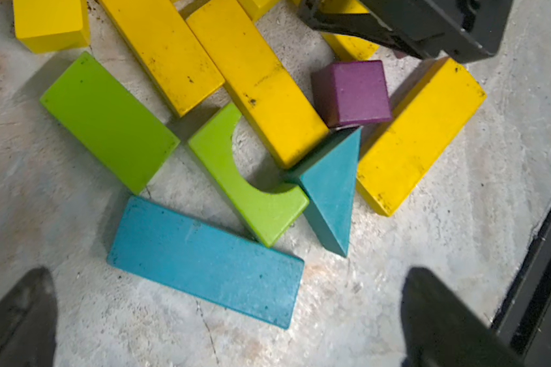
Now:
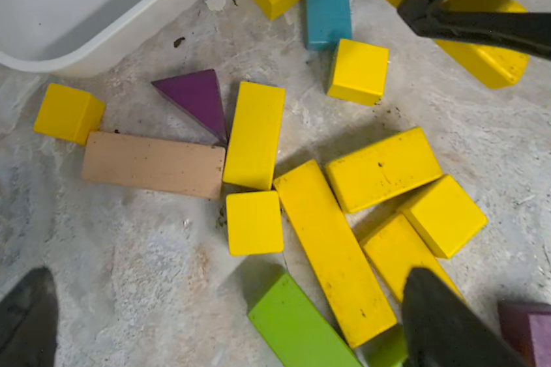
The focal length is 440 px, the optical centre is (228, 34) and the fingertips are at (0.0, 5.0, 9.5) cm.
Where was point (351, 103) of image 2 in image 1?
out of view
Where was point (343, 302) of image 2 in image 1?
[169, 73]
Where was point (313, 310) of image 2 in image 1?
[120, 85]
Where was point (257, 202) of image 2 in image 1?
out of view
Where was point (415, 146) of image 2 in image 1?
out of view
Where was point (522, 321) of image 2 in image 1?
[329, 75]
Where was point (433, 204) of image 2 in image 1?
out of view
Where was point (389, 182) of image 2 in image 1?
out of view
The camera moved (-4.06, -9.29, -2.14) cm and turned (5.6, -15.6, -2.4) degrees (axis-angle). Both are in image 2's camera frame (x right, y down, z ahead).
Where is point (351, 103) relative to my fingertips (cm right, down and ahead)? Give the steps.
Match in image 1: out of view, so can't triangulate
Estimated depth ≈ 29.1 cm
Right of the camera ≈ 8.2 cm
Down from the camera ≈ 4.3 cm
From the fingertips = (right, down, depth) − fingertips = (8.2, 4.3, 29.1) − (0.0, 5.0, 9.5) = (8.2, -0.7, 19.6) cm
Is that point where the fingertips would close? no
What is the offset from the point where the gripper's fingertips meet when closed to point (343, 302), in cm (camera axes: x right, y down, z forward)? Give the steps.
Match in image 1: (169, 73)
Lens distortion: small, but non-square pixels can throw off triangulation
Estimated depth ≈ 24.1 cm
Right of the camera ≈ 6.4 cm
Down from the camera ≈ 13.8 cm
From the fingertips = (right, down, depth) − fingertips = (6.4, 13.8, 24.1) − (0.0, 5.0, 9.5) = (6.4, 8.8, 14.6) cm
Is that point where the fingertips would close? no
